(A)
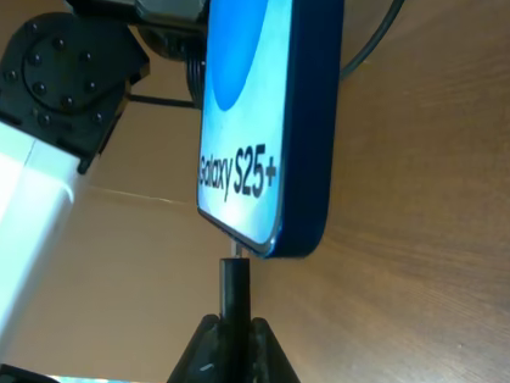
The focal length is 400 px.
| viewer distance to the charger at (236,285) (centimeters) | 9.0 |
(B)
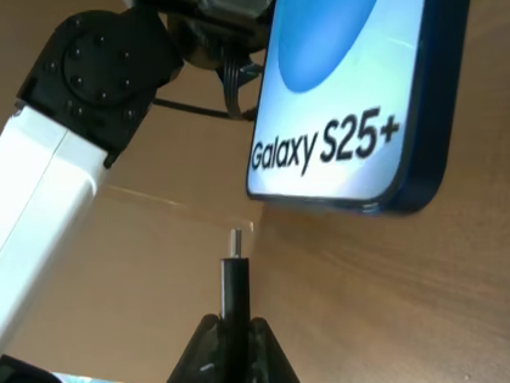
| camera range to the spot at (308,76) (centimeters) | 9.6 |
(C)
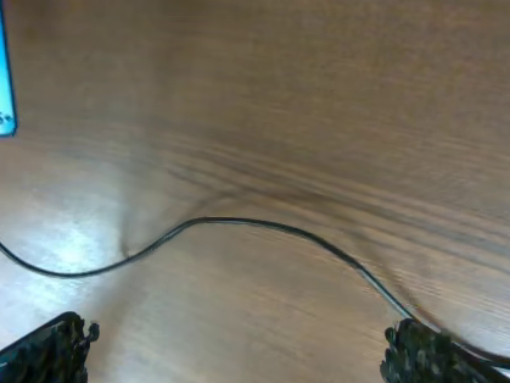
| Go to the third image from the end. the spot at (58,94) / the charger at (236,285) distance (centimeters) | 15.5 |
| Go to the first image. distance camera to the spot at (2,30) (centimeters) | 74.8 |
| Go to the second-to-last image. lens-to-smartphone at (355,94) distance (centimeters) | 7.4 |
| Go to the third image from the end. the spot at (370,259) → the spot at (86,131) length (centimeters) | 36.0 |
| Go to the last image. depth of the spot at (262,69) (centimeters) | 27.9 |
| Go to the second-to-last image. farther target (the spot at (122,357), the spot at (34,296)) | spot at (122,357) |
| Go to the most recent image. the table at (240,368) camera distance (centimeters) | 32.7 |
